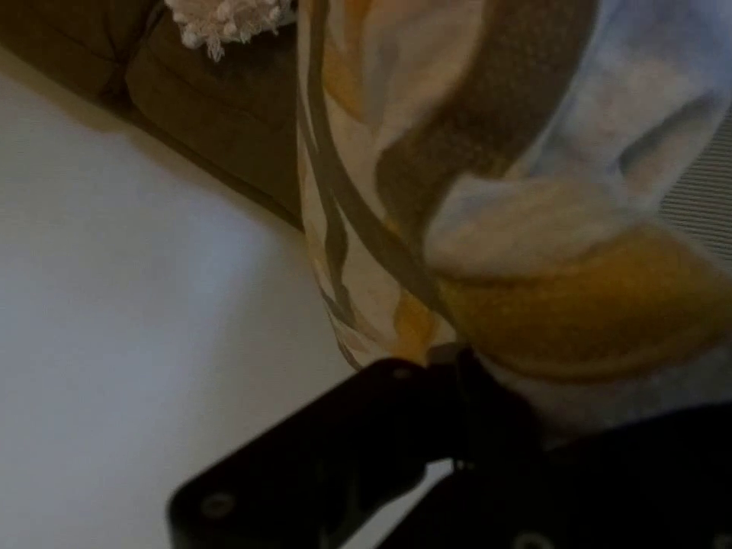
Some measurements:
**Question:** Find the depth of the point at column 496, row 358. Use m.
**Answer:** 0.122

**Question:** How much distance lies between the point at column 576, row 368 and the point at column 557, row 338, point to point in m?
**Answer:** 0.007

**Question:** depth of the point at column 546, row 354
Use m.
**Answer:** 0.116

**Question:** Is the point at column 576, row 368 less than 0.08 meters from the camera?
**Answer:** No

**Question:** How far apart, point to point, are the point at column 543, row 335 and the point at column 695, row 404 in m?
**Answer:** 0.031

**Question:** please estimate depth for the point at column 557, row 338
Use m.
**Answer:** 0.115

